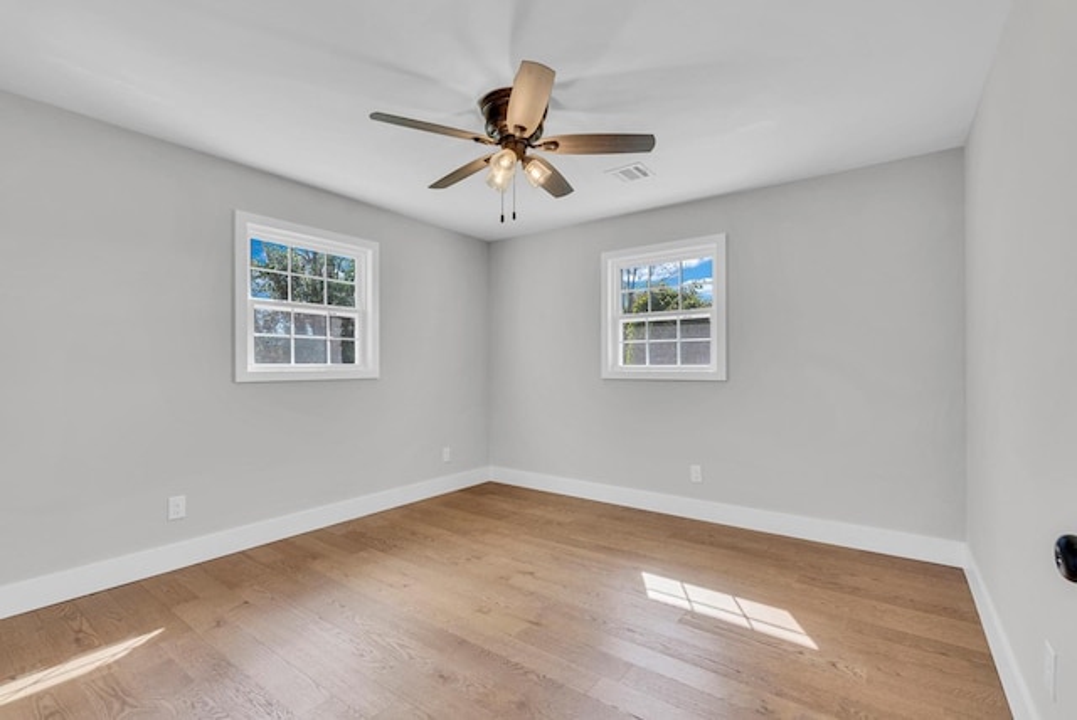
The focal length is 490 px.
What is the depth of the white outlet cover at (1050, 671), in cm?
138.3
